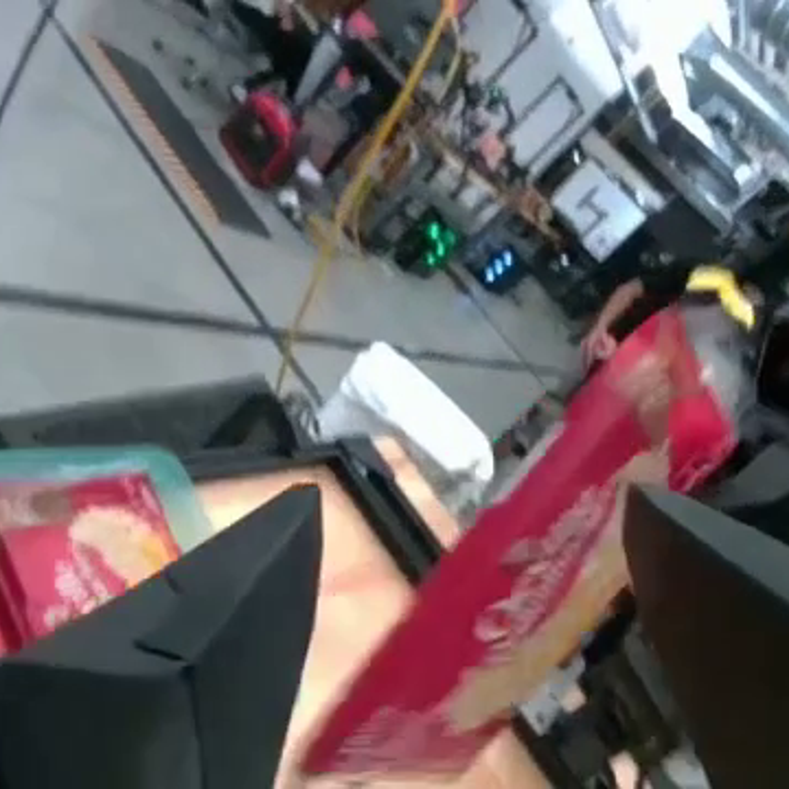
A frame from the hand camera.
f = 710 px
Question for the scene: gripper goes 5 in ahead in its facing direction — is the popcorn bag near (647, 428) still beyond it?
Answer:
No
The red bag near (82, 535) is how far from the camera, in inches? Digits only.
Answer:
15.4
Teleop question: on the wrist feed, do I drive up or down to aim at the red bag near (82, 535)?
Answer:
down
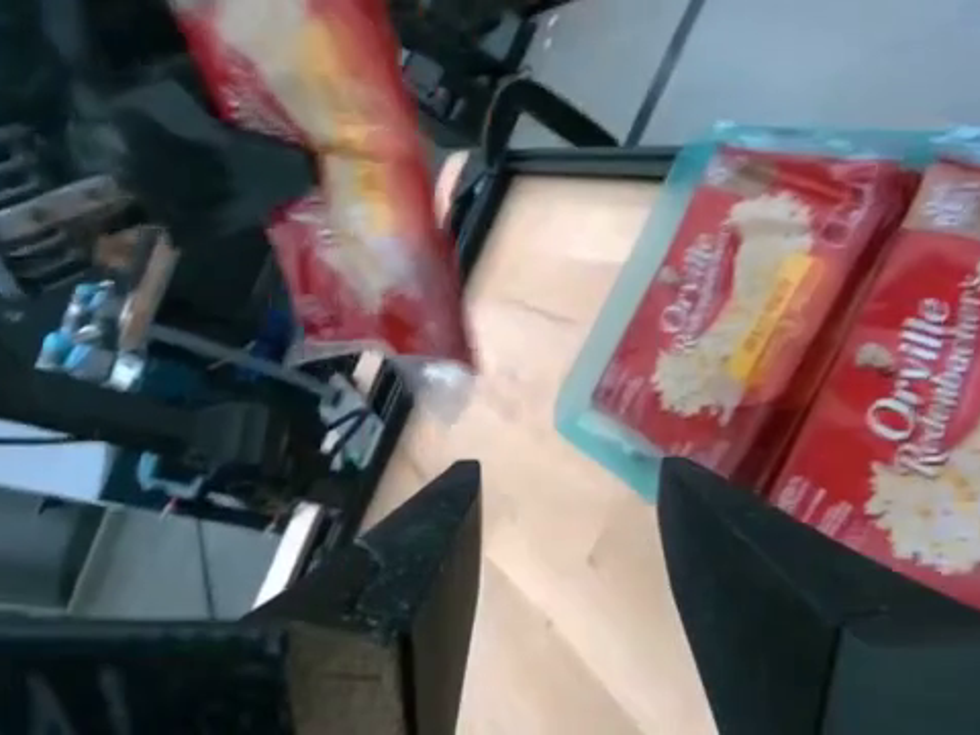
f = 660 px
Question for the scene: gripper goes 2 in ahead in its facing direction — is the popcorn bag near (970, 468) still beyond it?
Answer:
Yes
